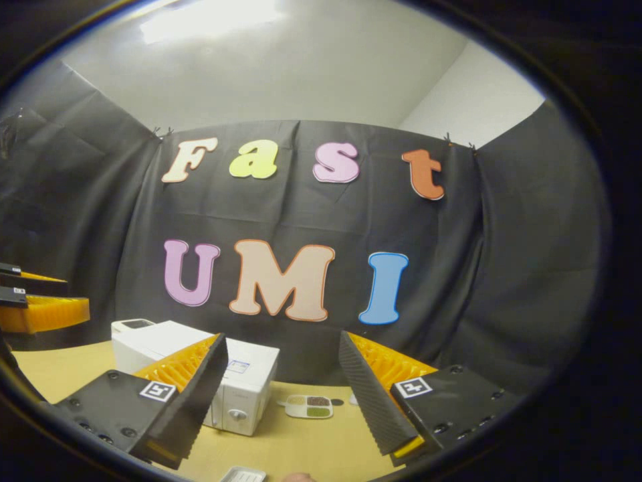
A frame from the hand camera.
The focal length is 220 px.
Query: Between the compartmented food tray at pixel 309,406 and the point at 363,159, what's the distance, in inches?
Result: roughly 43.0 in
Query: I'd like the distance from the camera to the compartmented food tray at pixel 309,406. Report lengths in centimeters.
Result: Its depth is about 51.8 cm.
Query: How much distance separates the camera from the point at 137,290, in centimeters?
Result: I'd say 70.6 cm.
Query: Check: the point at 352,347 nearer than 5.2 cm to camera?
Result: No
